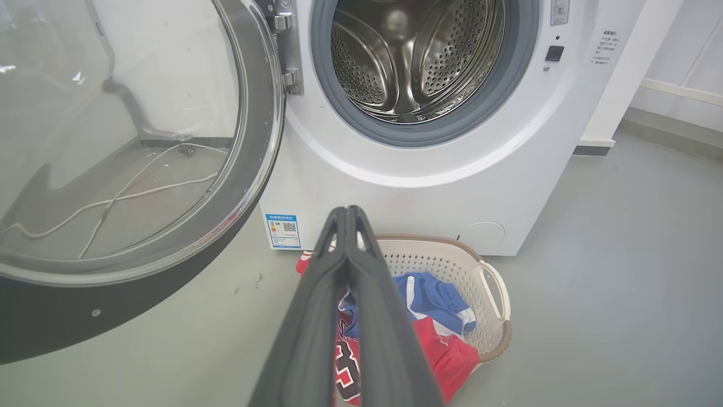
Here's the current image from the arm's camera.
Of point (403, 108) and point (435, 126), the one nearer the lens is point (435, 126).
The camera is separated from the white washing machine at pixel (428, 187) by 55.5 centimeters.
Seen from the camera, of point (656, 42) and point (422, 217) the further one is point (656, 42).
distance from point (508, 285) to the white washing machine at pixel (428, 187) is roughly 32.6 centimeters
